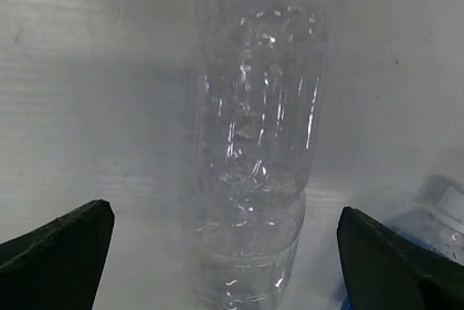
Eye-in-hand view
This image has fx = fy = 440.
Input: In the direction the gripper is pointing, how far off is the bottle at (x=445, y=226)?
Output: 5.8 centimetres
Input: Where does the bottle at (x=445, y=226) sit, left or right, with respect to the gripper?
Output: right
